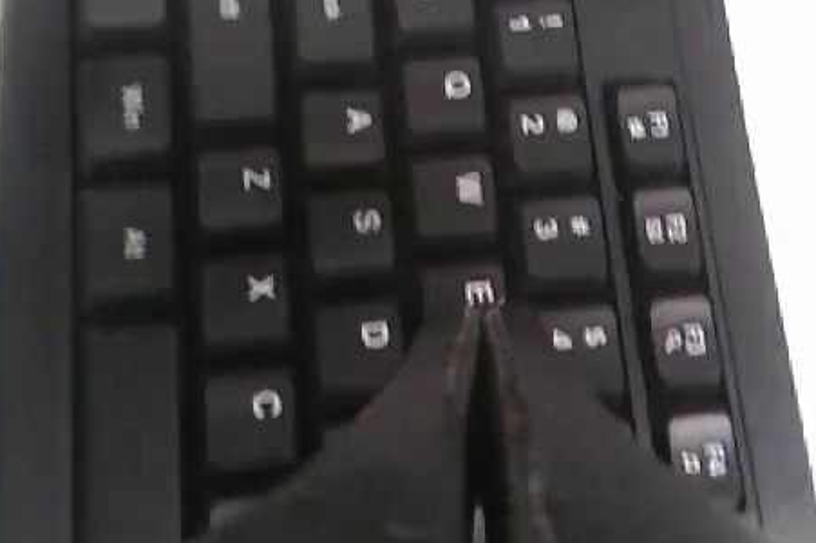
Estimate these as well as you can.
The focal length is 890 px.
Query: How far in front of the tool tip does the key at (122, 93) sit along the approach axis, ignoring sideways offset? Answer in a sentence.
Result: The approach depth from the fingertips to the key at (122, 93) is about 54 millimetres.
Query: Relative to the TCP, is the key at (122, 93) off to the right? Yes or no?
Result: No.
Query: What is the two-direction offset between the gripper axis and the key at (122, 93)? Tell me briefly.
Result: Shift 63 millimetres to the left and 30 millimetres up.
